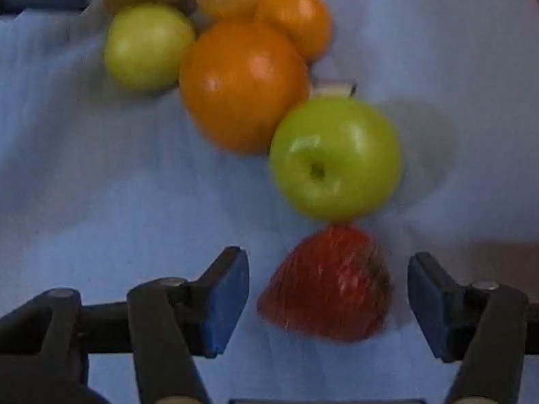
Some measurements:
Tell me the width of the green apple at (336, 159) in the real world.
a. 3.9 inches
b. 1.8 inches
b. 1.8 inches
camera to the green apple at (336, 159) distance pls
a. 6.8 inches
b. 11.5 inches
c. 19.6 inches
a. 6.8 inches
